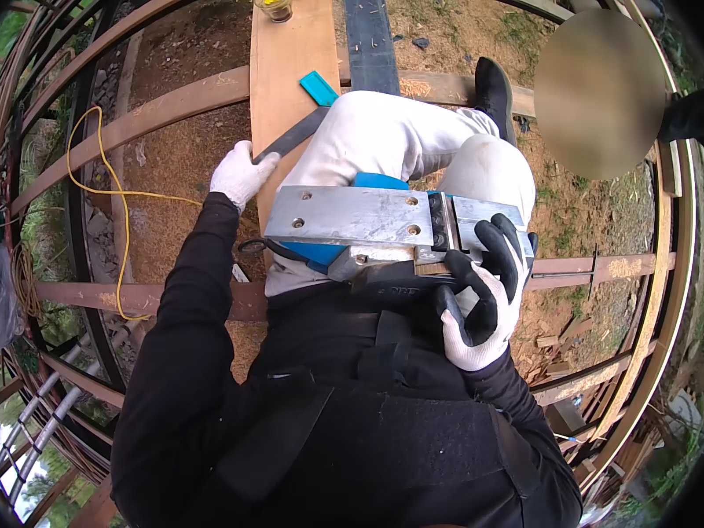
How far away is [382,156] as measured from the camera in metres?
0.335

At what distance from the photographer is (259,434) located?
0.488ft

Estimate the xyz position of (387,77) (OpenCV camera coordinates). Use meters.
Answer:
(0.078, -0.383, 0.457)

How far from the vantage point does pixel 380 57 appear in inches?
17.62

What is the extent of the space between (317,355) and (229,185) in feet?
1.021

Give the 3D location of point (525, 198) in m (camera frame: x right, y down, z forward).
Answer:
(0.253, -0.093, 0.325)

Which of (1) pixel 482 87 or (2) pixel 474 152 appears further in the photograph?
(1) pixel 482 87

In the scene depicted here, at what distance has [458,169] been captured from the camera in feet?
1.152

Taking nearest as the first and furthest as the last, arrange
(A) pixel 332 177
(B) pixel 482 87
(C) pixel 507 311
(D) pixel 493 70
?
(C) pixel 507 311, (A) pixel 332 177, (D) pixel 493 70, (B) pixel 482 87

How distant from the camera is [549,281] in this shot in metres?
0.645

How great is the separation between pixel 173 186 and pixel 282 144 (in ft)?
4.851

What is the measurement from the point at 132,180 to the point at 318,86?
6.338ft

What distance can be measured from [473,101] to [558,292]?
1646 millimetres

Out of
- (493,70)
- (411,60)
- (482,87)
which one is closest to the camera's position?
(493,70)

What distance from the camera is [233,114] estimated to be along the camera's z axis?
1.370 meters

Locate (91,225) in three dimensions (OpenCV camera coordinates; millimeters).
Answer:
(-2272, -332, 1517)

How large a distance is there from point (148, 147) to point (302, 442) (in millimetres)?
2168

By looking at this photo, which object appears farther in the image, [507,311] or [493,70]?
[493,70]

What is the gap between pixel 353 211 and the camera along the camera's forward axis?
0.269m

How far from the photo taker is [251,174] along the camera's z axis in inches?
16.69

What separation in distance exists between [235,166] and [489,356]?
46.8 centimetres

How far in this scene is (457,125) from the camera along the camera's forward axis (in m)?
0.433
